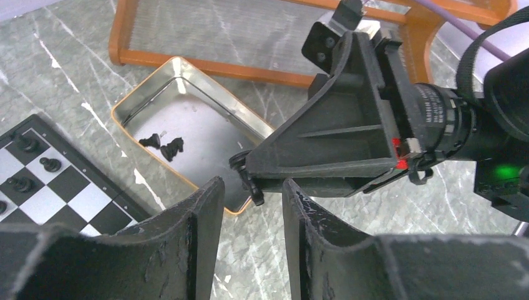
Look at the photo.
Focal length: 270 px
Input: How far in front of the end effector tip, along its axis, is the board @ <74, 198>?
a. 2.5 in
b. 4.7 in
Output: a
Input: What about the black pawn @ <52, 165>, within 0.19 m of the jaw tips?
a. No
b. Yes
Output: a
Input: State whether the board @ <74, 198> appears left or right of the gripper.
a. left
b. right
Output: a
